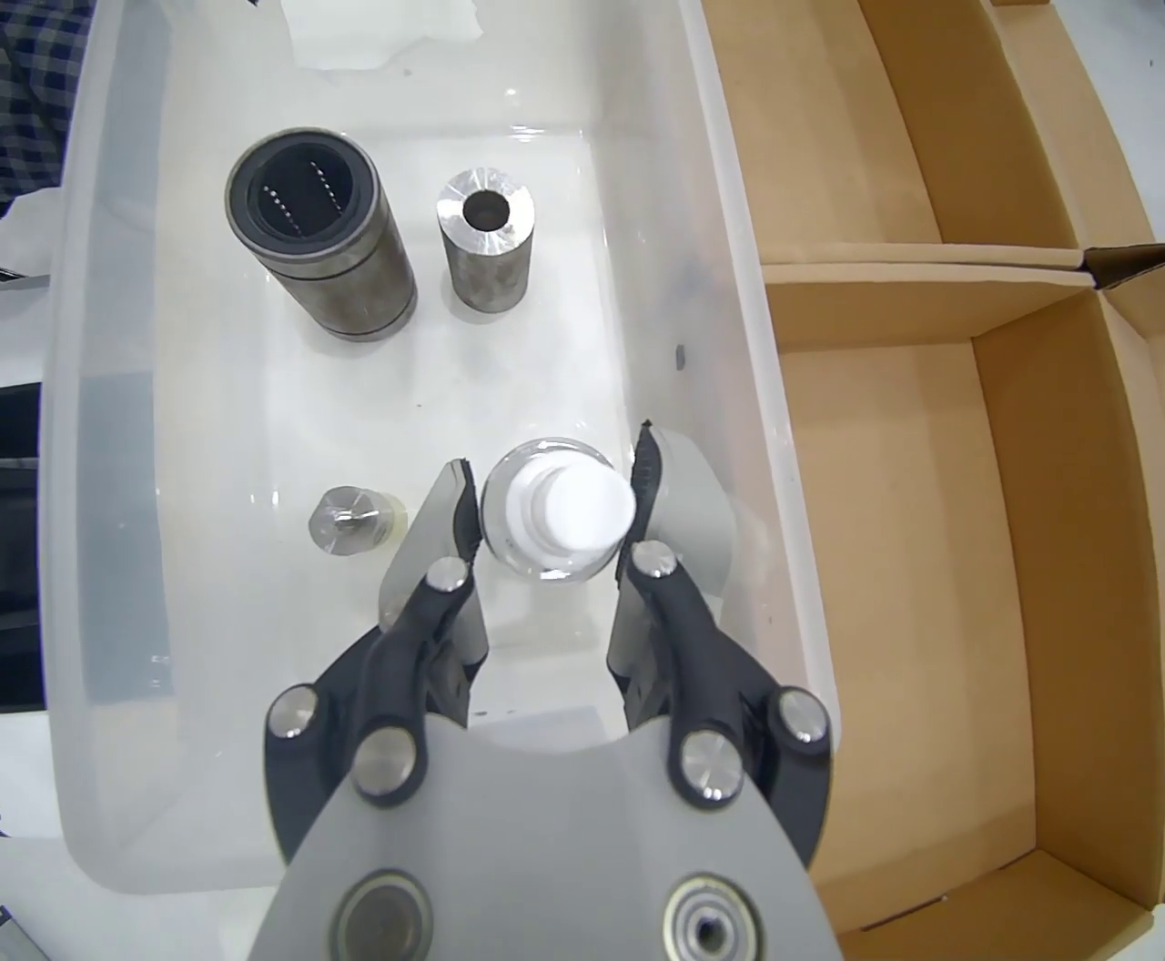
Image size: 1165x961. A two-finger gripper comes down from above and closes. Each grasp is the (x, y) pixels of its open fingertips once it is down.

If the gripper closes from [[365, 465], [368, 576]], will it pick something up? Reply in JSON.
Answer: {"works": true}

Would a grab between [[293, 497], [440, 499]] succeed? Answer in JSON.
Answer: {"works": false, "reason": "blocked"}

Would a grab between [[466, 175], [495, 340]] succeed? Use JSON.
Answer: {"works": true}

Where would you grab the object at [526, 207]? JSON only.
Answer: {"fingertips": [[431, 215], [550, 280]]}

